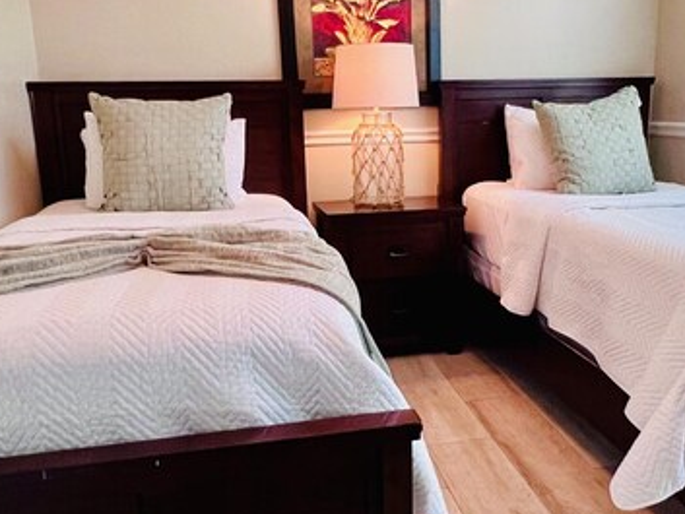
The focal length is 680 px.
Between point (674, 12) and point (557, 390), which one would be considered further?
point (674, 12)

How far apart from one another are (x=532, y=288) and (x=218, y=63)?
5.86 ft

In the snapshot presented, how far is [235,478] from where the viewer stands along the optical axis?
4.16ft

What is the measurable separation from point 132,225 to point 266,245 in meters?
0.67

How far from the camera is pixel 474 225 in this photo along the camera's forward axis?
10.0 ft

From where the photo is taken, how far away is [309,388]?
4.28ft

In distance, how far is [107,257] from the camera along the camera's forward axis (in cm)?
169

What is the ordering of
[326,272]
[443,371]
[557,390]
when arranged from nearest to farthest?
[326,272] → [557,390] → [443,371]

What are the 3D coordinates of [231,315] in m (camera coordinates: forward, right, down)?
(1.32, -0.21, 0.11)

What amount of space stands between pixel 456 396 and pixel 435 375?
23cm

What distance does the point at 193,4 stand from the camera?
3.12 meters

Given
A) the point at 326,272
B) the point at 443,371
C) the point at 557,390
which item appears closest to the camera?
the point at 326,272

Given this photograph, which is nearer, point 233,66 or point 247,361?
point 247,361

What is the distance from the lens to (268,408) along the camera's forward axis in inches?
51.1

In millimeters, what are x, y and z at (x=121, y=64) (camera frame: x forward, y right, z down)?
(3125, -975, -856)

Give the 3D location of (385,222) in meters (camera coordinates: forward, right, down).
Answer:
(2.91, 0.19, -0.15)

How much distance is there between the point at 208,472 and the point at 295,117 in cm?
216

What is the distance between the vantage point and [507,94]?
3302 mm

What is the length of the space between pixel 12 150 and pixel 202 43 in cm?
93

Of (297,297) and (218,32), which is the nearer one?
(297,297)

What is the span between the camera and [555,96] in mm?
3340

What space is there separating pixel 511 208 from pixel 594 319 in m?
0.78

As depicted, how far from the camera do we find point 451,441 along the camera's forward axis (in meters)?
2.29
